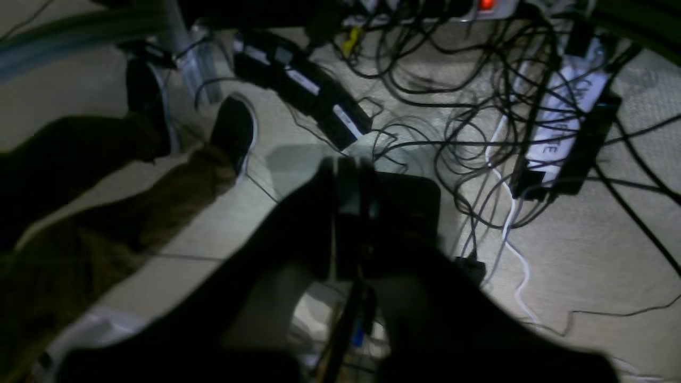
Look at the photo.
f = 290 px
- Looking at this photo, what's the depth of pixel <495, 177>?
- ~0.385m
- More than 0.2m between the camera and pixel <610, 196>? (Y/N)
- Y
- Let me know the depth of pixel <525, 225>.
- ~0.422m
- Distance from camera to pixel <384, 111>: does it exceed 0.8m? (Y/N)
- N
